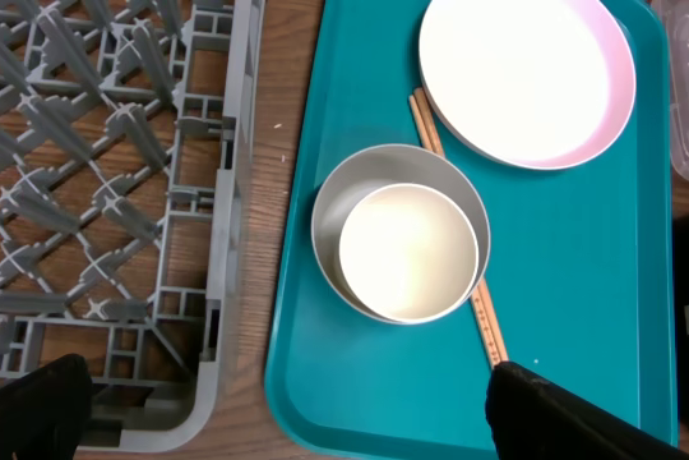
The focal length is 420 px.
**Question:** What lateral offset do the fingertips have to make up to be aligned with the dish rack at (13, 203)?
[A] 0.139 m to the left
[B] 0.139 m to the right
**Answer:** A

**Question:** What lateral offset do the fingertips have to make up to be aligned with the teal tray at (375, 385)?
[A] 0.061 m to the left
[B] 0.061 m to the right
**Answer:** B

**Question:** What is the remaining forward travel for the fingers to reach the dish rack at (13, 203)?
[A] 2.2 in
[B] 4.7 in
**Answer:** B

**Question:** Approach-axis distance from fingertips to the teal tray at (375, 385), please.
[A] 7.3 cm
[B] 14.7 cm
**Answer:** B

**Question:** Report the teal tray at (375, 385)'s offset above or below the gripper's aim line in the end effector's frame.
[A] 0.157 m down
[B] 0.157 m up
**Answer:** A

